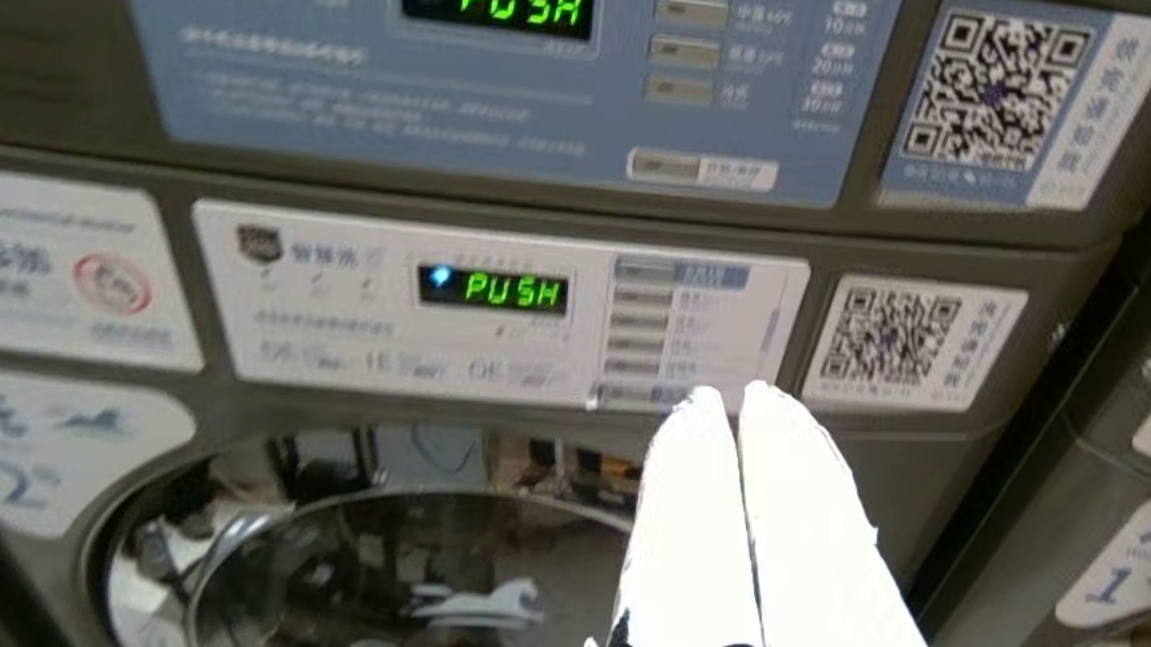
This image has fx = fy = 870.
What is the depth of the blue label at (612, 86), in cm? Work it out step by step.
Actual size ~ 28.0 cm
Opposite edges: (155, 86), (870, 86)
Apparent size = 870 - 155 = 715 px
Distance from the camera = focal length * actual size / apparent size = 870 * 28.0 / 715 = 34.1 cm
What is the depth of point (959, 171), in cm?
38.3
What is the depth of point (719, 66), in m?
0.34
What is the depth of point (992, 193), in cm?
39.3
